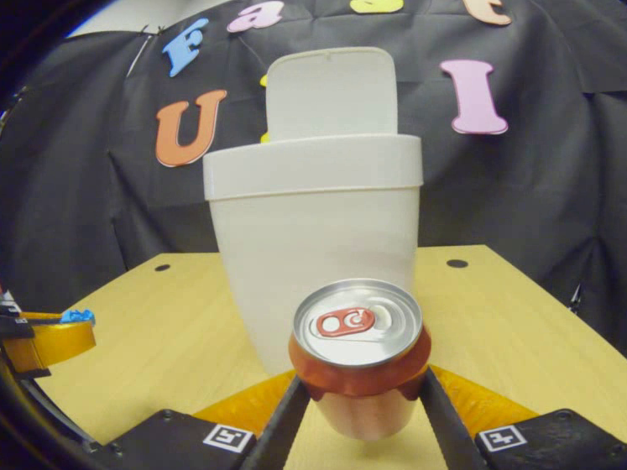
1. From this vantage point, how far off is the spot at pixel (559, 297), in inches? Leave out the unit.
24.3
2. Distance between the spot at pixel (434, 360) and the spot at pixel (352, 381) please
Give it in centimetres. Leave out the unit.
26.8
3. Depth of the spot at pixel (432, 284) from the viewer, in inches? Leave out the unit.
20.0
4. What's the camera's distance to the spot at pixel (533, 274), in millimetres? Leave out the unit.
642
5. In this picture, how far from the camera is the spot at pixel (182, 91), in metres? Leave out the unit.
0.803
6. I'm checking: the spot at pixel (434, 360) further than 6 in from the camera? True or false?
true
